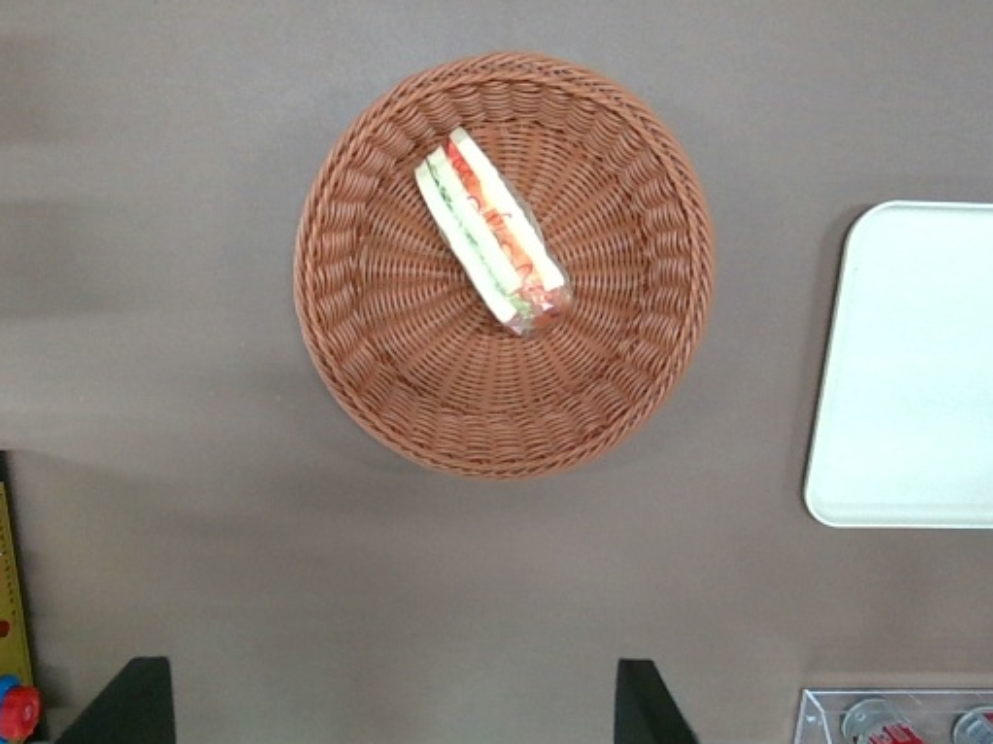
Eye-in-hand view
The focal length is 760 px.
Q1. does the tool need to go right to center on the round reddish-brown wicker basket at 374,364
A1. No.

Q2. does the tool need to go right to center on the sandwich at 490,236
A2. Yes.

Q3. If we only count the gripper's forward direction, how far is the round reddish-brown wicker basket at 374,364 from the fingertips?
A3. 42.6 cm.

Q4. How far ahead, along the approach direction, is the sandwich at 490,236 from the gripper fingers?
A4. 33.4 cm.

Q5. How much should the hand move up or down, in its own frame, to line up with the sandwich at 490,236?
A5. 12.0 cm up.

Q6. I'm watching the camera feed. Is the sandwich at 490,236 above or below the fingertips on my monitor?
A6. Above.

